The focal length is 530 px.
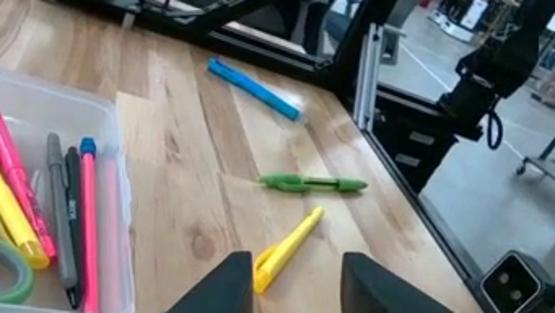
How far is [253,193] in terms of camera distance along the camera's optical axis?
0.445m

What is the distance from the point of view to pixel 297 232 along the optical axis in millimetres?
407

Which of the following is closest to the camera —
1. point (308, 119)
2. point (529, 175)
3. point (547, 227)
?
point (308, 119)

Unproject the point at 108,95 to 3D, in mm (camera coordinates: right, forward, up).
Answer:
(-156, 482, 56)

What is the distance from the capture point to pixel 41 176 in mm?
342

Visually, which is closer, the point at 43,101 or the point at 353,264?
the point at 353,264

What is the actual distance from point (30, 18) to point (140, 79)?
0.138 meters

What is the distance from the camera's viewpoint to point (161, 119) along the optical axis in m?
0.487

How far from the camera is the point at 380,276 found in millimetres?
93

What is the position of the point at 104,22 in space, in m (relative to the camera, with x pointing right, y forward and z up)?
(-0.209, 0.639, 0.162)

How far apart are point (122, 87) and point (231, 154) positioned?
4.98 inches

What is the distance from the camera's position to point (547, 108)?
456.1cm

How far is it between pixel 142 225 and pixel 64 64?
0.232 m

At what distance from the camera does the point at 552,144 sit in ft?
13.058

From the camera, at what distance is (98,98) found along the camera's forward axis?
400mm

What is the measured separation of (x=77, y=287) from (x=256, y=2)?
1.686 ft

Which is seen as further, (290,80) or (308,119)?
(290,80)

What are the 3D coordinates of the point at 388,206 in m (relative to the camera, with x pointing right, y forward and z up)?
(0.112, 0.539, -0.051)

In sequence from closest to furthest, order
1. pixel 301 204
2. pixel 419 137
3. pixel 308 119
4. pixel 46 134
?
pixel 46 134 < pixel 301 204 < pixel 308 119 < pixel 419 137

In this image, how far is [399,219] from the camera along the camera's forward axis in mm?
525

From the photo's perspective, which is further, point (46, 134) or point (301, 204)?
point (301, 204)

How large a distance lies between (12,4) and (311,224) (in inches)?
16.07

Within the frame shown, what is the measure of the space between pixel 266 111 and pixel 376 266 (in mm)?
519
